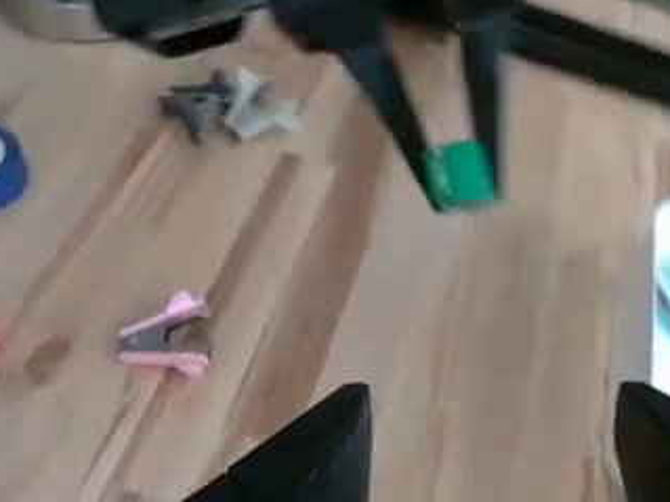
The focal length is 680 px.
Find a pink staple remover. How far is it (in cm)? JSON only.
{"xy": [166, 341], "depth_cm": 40.9}
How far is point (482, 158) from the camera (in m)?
0.20
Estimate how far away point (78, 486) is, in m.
0.36
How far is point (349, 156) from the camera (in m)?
0.55
